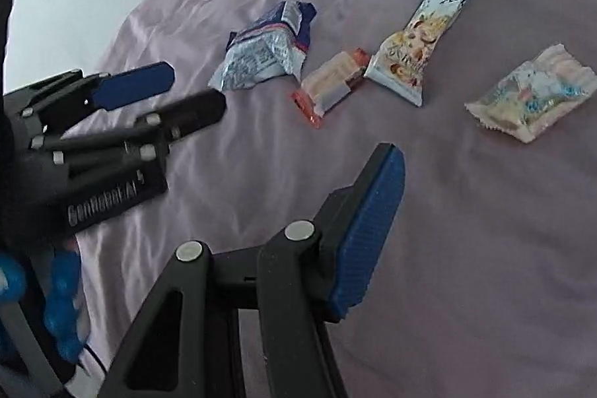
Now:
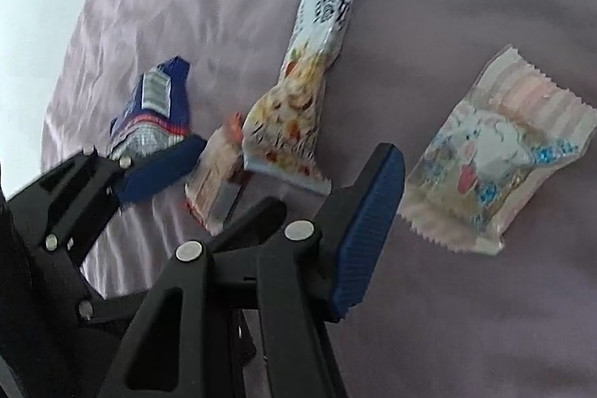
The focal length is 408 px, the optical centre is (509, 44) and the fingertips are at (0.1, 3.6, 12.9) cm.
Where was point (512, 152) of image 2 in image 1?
[553, 83]
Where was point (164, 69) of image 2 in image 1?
[299, 6]
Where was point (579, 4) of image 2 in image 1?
out of view
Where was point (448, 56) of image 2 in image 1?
[521, 39]
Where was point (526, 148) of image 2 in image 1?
[561, 85]
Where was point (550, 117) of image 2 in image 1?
[575, 77]
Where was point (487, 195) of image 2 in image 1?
[531, 108]
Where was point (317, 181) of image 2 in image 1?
[417, 92]
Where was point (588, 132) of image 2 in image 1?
[595, 88]
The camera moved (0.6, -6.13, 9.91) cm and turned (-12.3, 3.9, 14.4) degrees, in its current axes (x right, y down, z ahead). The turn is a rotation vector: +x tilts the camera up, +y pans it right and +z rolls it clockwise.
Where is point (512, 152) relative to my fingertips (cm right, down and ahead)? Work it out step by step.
In image 1: (553, 83)
Lens distortion: small
Without the rotation = (553, 83) rotated by (12.3, -3.9, -14.4) degrees = (523, -13)
Disparity in y = -13 - 152 = -165 px
Pixels from centre = -13 - 44 = -57 px
Depth = (focal length * move down - pixels from centre * move ahead) / disparity = (408 * (-6.13) - (-57) * 9.91) / (-165) = (-2501.04 - (-564.87)) / (-165) = -1936.17 / (-165) = 11.7 cm
Right of the camera = (x - centre x) * depth / focal length = (512 - 509) * 11.7 / 408 = 0.1 cm
Down from the camera = (y - centre y) * depth / focal length = (152 - 44) * 11.7 / 408 = 3.1 cm
Offset = (right, down, depth) - fingertips = (0.1, 3.1, 11.7) - (0.1, 3.6, 12.9) = (0.0, -0.5, -1.2) cm
Between the fingers? yes
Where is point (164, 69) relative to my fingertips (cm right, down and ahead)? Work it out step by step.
In image 1: (299, 6)
Lens distortion: too large to triangulate
Depth by eye: about 17.4 cm
Right of the camera: about -20.1 cm
Down from the camera: about 1.5 cm
Offset = (right, down, depth) - fingertips = (-20.1, 1.5, 17.4) - (0.1, 3.6, 12.9) = (-20.2, -2.1, 4.5) cm
Between the fingers? no
